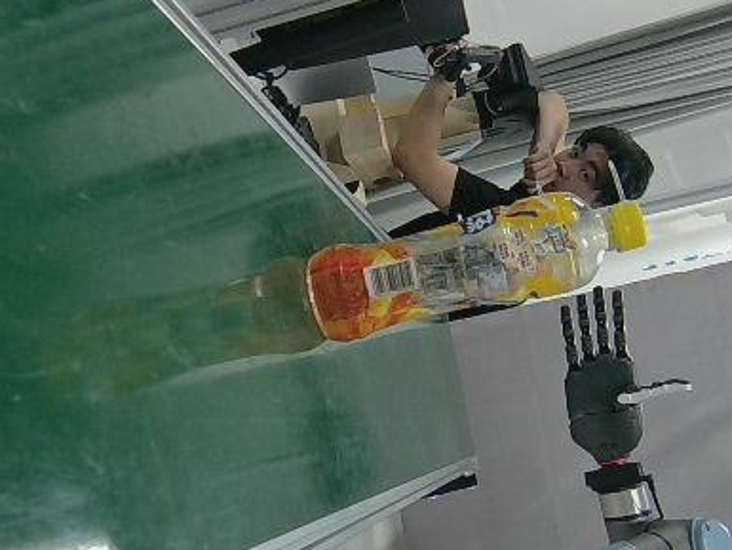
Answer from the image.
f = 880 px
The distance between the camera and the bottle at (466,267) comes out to 0.588m.
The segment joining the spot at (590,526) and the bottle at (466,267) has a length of 1.179m.
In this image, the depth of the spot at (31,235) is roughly 0.244m.
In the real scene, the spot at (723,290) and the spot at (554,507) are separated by 0.512m, point to point.
